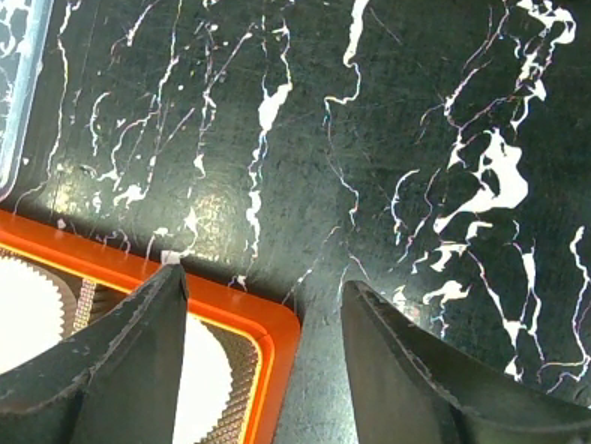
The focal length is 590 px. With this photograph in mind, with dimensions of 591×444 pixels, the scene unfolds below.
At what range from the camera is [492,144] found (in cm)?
29.7

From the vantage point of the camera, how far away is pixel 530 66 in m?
0.29

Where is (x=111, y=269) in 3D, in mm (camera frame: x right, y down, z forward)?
(-98, 25, 308)

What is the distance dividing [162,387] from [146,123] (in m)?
0.25

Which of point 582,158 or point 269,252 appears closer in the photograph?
point 582,158

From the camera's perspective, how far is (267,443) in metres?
0.32

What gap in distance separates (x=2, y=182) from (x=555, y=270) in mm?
331

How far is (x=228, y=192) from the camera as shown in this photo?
0.33 meters

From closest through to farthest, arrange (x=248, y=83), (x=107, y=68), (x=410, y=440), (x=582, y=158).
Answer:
(x=410, y=440) < (x=582, y=158) < (x=248, y=83) < (x=107, y=68)

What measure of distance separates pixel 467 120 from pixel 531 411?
0.818ft

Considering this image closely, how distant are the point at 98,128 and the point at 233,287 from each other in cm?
12.9

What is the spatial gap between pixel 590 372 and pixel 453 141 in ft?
0.42

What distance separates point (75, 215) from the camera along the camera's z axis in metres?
0.36

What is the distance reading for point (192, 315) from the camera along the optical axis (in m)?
0.28

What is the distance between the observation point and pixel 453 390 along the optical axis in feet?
0.26

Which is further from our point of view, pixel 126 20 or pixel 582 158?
pixel 126 20

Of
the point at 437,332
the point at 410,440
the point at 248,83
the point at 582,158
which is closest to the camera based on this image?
the point at 410,440

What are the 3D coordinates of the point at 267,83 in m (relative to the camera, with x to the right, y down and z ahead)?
(-0.016, -0.077, 0.326)

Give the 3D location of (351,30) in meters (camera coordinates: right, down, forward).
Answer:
(0.030, -0.102, 0.313)

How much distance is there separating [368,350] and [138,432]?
0.143 ft

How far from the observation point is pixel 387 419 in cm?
9.4

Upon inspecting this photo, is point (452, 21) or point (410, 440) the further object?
point (452, 21)

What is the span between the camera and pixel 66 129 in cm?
36.1
